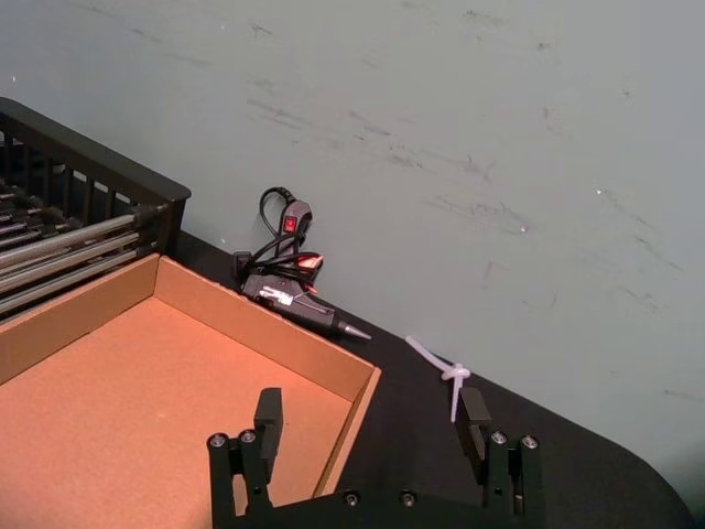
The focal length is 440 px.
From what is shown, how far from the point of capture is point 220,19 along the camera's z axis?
0.381 meters

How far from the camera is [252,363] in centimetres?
33.3

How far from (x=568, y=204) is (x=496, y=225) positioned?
5.8 centimetres

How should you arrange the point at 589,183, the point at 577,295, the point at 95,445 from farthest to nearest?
the point at 577,295 → the point at 589,183 → the point at 95,445

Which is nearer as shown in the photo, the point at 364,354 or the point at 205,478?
the point at 205,478

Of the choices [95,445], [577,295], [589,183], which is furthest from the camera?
[577,295]

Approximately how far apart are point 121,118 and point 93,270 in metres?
0.235

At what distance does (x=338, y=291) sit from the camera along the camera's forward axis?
438mm

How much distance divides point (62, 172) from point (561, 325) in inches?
18.15

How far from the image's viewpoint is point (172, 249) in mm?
358

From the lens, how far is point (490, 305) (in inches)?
15.58

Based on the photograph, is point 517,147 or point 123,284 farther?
point 517,147

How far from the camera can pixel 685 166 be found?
31.4 centimetres

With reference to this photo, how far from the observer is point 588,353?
385 mm

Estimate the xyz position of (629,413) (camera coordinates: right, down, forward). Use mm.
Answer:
(251, 131, 394)

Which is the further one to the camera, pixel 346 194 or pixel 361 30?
pixel 346 194

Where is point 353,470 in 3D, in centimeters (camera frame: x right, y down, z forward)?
(-0.2, 13.1, 28.5)

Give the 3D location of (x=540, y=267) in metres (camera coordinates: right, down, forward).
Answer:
(0.158, -0.003, 0.370)

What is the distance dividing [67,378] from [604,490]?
0.406 m

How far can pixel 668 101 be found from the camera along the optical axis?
303 mm

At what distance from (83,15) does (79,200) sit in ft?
0.649

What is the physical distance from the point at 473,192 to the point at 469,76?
0.297ft

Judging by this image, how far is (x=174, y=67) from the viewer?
1.351ft
